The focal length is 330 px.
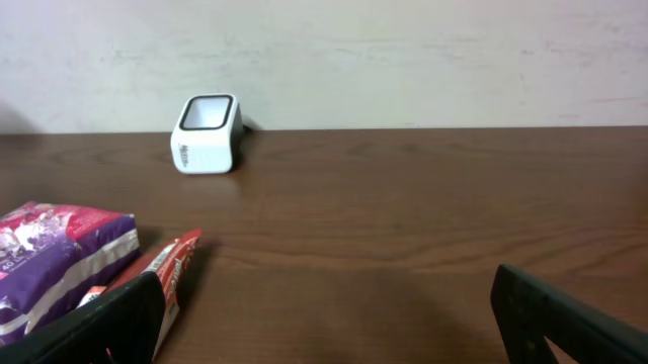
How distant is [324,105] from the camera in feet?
1.91

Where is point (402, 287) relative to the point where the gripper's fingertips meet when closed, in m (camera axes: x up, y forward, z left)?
(-0.061, 0.199, -0.073)

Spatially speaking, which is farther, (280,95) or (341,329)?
(280,95)

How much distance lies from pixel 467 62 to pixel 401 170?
0.22m

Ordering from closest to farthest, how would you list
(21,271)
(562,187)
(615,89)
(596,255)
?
(21,271) < (596,255) < (562,187) < (615,89)

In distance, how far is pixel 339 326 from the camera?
0.868ft

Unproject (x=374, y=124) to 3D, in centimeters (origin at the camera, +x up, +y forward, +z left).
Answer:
(10.1, 59.3, -9.6)

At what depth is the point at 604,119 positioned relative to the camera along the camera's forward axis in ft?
1.81

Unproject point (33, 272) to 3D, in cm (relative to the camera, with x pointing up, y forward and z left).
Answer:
(-7.1, 25.1, 22.2)

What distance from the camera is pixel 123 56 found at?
1.858ft

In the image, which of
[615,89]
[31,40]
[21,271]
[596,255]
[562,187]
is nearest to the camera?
[21,271]

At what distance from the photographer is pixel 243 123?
2.015 feet

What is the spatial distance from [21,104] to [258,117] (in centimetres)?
46.9

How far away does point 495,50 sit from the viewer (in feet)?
1.68

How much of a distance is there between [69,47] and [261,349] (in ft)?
2.04

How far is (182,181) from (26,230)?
0.20m

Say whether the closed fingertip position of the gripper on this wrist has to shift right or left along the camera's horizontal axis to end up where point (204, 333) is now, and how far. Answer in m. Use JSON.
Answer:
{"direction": "left", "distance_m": 0.095}

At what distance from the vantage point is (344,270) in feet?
1.03

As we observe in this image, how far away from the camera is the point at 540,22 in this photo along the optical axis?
48.6 centimetres

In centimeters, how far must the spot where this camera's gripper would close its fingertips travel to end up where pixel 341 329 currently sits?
18.9

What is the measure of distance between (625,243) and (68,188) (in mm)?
690

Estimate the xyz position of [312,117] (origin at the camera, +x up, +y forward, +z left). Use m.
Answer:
(0.114, 0.597, 0.016)

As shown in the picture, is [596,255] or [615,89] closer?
[596,255]

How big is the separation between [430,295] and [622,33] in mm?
516

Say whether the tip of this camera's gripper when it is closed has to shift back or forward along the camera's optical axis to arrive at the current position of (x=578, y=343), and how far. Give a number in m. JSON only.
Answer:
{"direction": "back", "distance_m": 0.031}

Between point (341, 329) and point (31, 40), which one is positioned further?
point (31, 40)

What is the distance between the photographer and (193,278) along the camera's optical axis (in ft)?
1.04
